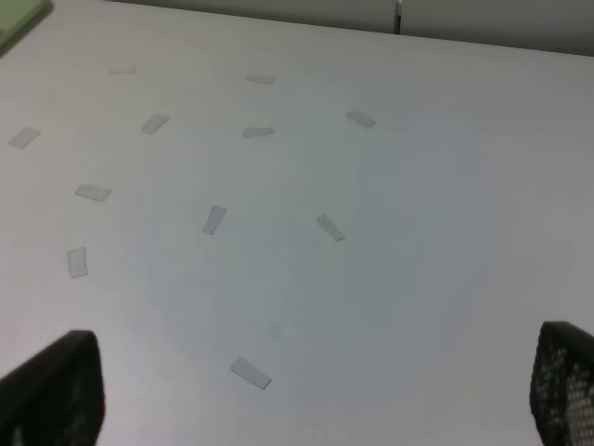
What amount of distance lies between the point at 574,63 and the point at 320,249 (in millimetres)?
380

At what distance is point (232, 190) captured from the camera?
0.528 metres

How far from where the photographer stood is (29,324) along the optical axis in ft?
1.457

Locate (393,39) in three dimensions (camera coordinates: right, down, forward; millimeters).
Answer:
(118, -225, 678)

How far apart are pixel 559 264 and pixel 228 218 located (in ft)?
0.916

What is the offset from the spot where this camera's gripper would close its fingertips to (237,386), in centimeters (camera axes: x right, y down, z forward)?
(-4.6, 8.3, 28.1)

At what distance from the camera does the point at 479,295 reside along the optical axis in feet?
1.435

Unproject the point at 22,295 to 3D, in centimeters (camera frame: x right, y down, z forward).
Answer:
(-22.3, 5.7, 46.3)

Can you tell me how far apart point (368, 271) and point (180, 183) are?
0.204 meters

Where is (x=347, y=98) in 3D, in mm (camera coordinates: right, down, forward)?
(57, -138, 609)

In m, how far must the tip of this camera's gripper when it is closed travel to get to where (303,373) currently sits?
0.294

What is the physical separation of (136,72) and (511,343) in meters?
0.506

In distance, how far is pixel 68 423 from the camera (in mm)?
104

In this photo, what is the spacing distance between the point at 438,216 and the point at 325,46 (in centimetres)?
29.2

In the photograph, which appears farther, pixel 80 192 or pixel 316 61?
pixel 316 61

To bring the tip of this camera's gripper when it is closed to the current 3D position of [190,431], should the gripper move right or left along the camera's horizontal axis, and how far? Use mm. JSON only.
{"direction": "left", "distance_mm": 75}

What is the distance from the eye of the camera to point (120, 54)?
0.693 m

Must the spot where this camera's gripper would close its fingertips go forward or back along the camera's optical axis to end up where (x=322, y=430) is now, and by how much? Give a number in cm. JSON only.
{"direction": "forward", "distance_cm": 25.7}

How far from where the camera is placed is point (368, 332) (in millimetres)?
422

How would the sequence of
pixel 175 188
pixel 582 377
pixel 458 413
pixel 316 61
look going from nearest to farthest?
pixel 582 377 → pixel 458 413 → pixel 175 188 → pixel 316 61

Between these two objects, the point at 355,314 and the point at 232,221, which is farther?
the point at 232,221

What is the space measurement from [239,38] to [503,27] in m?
0.314

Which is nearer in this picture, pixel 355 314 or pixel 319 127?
pixel 355 314

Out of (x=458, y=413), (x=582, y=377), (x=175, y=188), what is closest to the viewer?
(x=582, y=377)

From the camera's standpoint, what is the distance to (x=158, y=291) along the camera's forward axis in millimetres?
458

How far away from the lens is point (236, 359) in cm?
41.4

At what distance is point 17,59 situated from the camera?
0.698 metres
